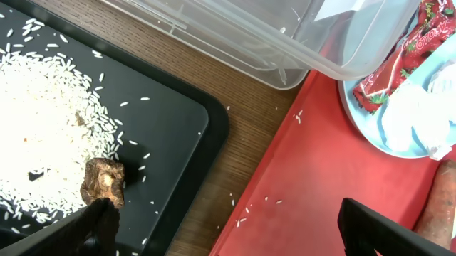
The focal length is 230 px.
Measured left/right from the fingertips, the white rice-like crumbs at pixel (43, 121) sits 14.3 cm left.
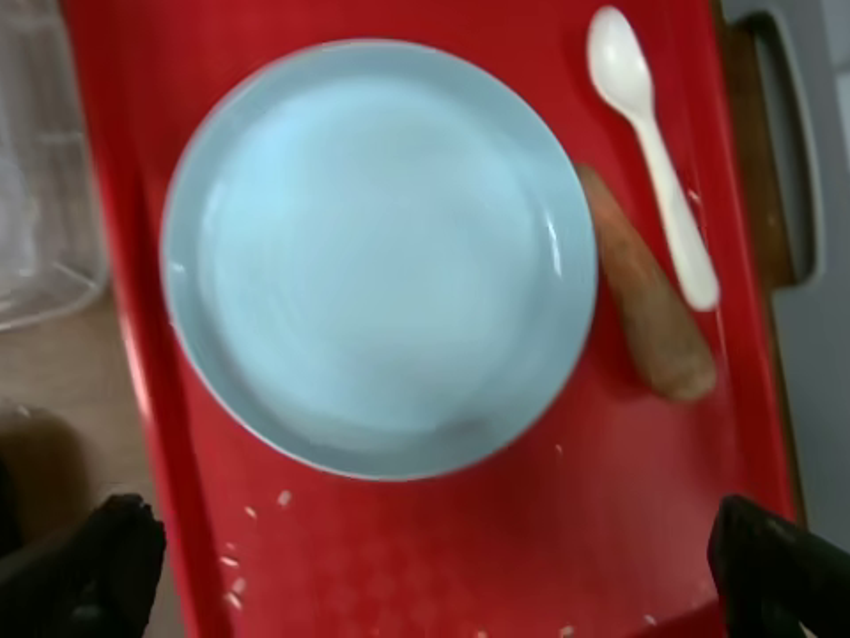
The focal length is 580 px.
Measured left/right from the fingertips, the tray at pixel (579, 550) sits 7.2 cm right.
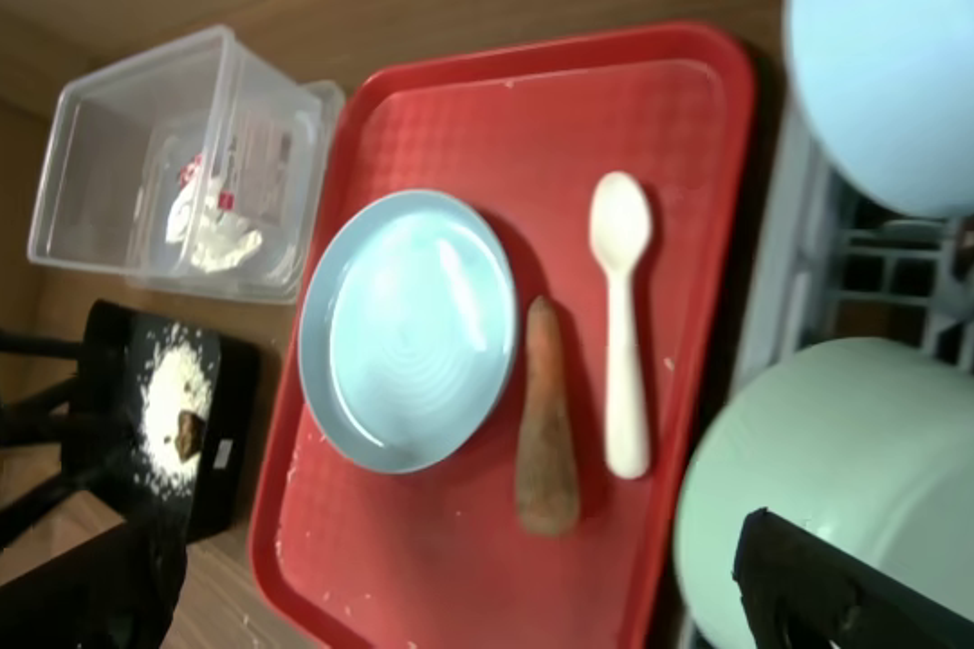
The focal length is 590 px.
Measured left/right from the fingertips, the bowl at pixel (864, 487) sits 9.6 cm right.
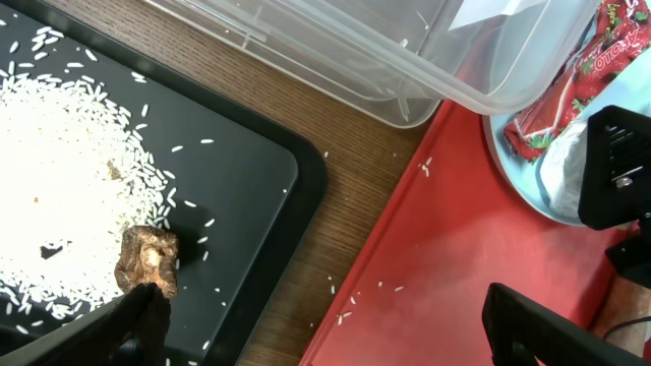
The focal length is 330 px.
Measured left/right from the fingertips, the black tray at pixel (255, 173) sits 4.2 cm left.
